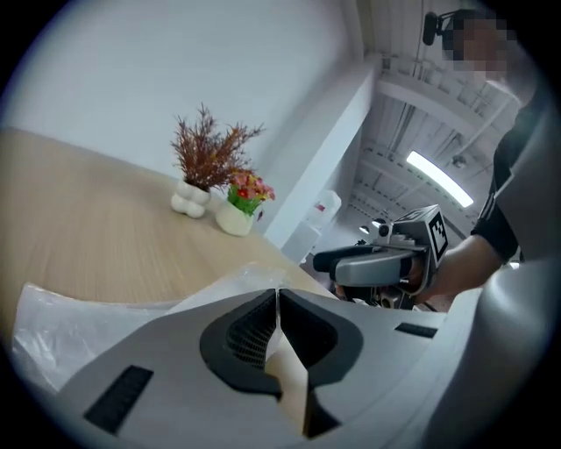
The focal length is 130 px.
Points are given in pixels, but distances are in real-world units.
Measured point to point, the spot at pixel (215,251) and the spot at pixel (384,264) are 30 centimeters apart.
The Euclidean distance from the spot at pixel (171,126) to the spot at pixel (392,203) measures 557 centimeters.
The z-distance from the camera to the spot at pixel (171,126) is 38 centimeters.
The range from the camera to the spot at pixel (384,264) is 11 centimeters.
